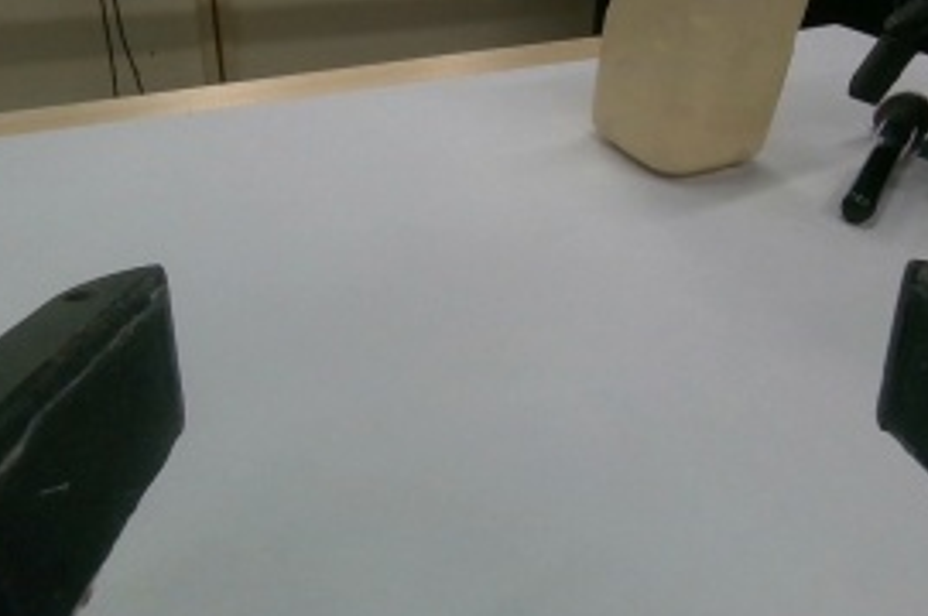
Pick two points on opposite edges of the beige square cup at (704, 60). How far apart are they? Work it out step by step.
True size ~ 9.7 cm
Edge pixels: (603, 35), (783, 80)
Size in the image = sqrt((783 - 603)**2 + (80 - 35)**2) = 186 px
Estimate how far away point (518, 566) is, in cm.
20.1
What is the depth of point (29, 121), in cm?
47.2
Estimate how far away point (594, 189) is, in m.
0.39
